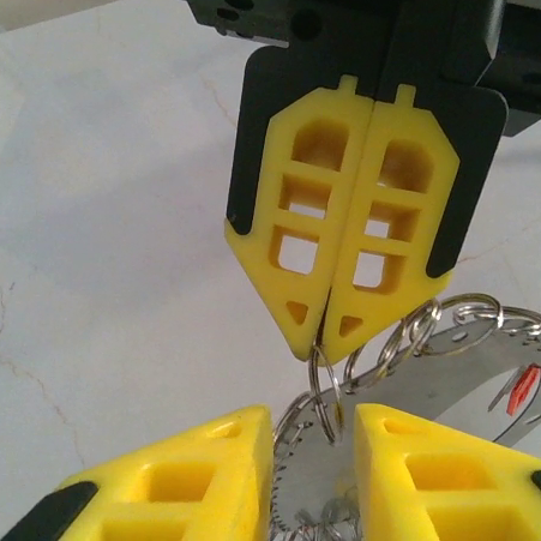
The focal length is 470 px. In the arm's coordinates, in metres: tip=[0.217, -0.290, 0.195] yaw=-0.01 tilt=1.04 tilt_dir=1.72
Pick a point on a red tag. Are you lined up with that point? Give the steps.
Red tag: pixel (532, 376)
Going straight down, the gripper lands at: (408, 501)
Offset right in the image: about 0.052 m
Offset up in the image: about 0.023 m
Image right, in the arm's axes = (cos(yaw), sin(yaw)) = (cos(-0.01), sin(-0.01)) = (1.000, -0.010)
Image up, in the arm's axes = (-sin(yaw), cos(yaw)) = (0.010, 1.000)
Move = offset right * image right + offset up * image up = 0.052 * (1.000, -0.010) + 0.023 * (0.010, 1.000) = (0.052, 0.022) m
New position = tip + move = (0.217, -0.290) + (0.052, 0.022) = (0.269, -0.268) m
Distance to move = sqrt(0.052^2 + 0.022^2) = 0.056 m
Lined up (within 0.02 m)? 0.056 >= 0.02, so no
